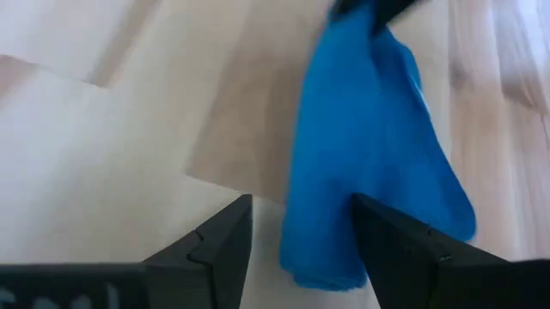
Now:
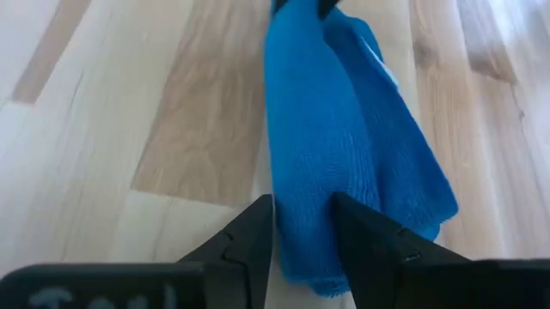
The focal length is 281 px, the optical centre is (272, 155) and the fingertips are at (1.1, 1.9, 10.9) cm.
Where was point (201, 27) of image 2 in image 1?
[255, 33]
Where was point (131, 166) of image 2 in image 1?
[183, 153]
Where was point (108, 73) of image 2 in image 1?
[171, 68]
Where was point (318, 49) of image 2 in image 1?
[361, 64]
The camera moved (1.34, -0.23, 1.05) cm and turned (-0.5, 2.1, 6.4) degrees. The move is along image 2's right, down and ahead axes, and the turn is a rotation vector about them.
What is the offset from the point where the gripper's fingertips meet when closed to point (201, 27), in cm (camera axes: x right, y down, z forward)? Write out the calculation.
Match in image 1: (255, 33)
Lens distortion: small
Without the rotation = (255, 33) rotated by (0.5, -2.1, -6.4) degrees = (231, 33)
Parallax in x = 231 - 201 = 30 px
Pixels from centre = 231 - 272 = -41 px
Depth = (focal length * move right - pixels from centre * move ahead) / parallax = (281 * 1.34 - (-41) * 1.05) / 30 = (376.54 - (-43.05)) / 30 = 419.59 / 30 = 14.0 cm
Right of the camera = (x - centre x) * depth / focal length = (201 - 272) * 14.0 / 281 = -3.5 cm
Down from the camera = (y - centre y) * depth / focal length = (27 - 155) * 14.0 / 281 = -6.4 cm
From the fingertips = (right, down, depth) - fingertips = (-3.5, -6.4, 14.0) - (1.1, 1.9, 10.9) = (-4.6, -8.3, 3.1) cm
Would the fingertips close on that exact spot? no
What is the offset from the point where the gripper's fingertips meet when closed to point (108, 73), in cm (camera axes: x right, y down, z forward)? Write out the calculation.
Match in image 1: (171, 68)
Lens distortion: small
Without the rotation = (171, 68) rotated by (0.5, -2.1, -6.4) degrees = (150, 77)
Parallax in x = 150 - 108 = 42 px
Pixels from centre = 150 - 272 = -122 px
Depth = (focal length * move right - pixels from centre * move ahead) / parallax = (281 * 1.34 - (-122) * 1.05) / 42 = (376.54 - (-128.1)) / 42 = 504.64 / 42 = 12.0 cm
Right of the camera = (x - centre x) * depth / focal length = (108 - 272) * 12.0 / 281 = -7.0 cm
Down from the camera = (y - centre y) * depth / focal length = (73 - 155) * 12.0 / 281 = -3.5 cm
From the fingertips = (right, down, depth) - fingertips = (-7.0, -3.5, 12.0) - (1.1, 1.9, 10.9) = (-8.1, -5.4, 1.1) cm
Would the fingertips close on that exact spot? no
